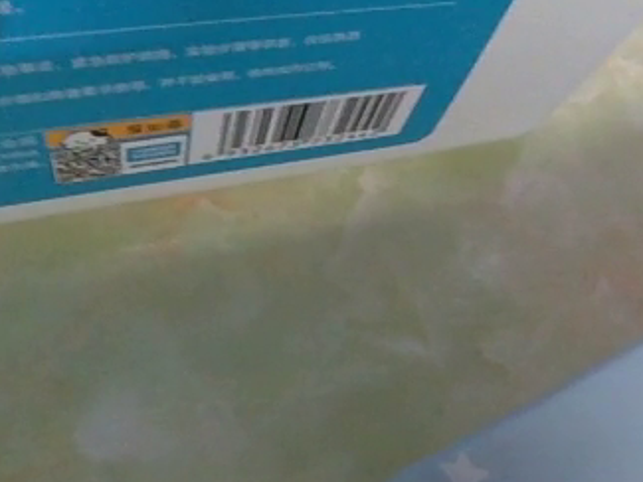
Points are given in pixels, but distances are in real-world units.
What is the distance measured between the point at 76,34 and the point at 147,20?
10mm

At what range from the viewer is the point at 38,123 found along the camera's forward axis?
0.450 feet

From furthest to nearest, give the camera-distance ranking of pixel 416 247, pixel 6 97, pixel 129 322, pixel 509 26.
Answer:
pixel 416 247 > pixel 129 322 > pixel 509 26 > pixel 6 97

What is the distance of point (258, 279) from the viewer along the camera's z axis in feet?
0.597

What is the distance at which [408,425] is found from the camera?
0.173 metres

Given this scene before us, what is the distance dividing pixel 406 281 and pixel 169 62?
83mm

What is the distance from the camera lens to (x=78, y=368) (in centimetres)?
16.5

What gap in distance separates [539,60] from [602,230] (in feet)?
0.201

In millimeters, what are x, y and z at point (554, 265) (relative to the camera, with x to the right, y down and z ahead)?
(61, 6, 200)

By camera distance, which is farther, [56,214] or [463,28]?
[56,214]

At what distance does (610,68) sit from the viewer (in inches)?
9.25

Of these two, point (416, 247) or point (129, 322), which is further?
point (416, 247)

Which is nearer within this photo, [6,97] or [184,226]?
[6,97]

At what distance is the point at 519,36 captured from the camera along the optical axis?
0.155m

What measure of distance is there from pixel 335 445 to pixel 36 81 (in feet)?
0.304

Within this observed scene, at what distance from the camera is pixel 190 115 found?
14.8 cm

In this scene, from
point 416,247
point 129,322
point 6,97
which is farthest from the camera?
point 416,247

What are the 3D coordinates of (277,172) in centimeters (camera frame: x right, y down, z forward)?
(-1.0, -1.5, 18.1)

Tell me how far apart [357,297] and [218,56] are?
72 millimetres

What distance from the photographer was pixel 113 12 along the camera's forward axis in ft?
0.386

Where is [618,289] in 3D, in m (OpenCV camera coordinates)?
(0.079, 0.013, 0.200)

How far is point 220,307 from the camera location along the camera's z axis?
17.7 centimetres

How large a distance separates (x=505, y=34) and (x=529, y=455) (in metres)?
0.088
